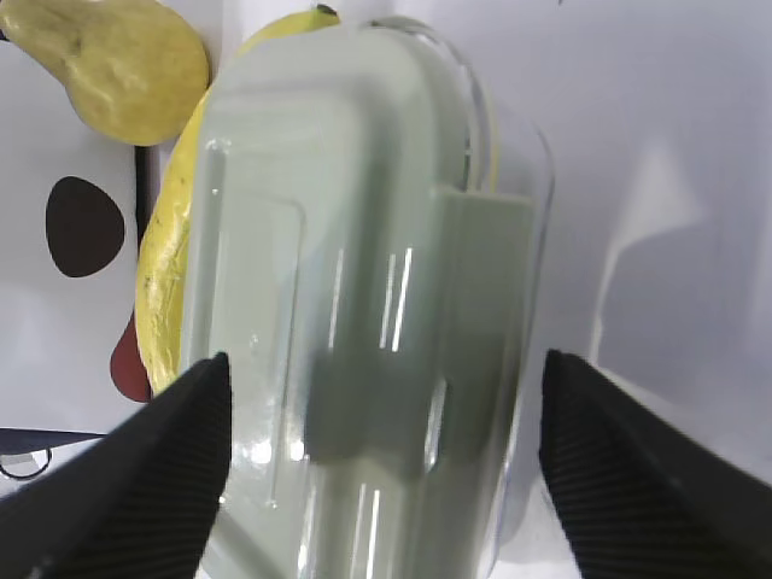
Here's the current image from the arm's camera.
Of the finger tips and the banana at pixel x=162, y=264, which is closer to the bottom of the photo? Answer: the finger tips
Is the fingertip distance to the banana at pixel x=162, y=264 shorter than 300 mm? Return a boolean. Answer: true
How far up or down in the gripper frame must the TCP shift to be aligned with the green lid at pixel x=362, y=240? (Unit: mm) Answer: up: 35 mm
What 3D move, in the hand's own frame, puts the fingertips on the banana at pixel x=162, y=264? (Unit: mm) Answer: left: 90 mm, down: 29 mm, forward: 129 mm
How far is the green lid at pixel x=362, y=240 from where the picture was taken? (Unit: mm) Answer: 102 mm
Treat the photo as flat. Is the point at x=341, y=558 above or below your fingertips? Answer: below
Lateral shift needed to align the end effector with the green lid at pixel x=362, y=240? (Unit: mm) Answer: left: 3 mm
